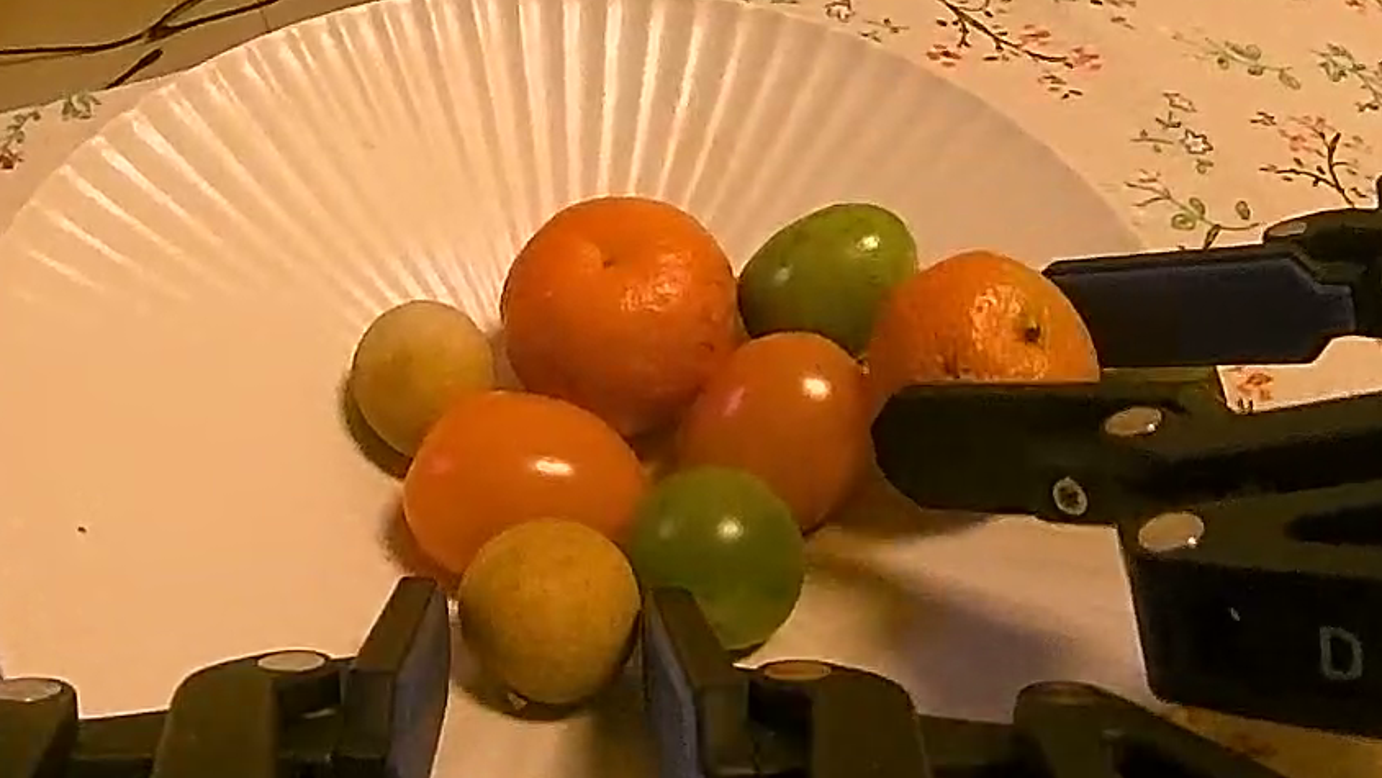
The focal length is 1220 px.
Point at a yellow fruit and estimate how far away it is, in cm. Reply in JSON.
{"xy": [549, 610], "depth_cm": 15.9}
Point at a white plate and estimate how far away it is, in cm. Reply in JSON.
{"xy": [189, 262], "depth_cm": 21.6}
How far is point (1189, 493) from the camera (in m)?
0.119
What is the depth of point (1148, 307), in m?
0.173
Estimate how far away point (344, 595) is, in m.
0.182
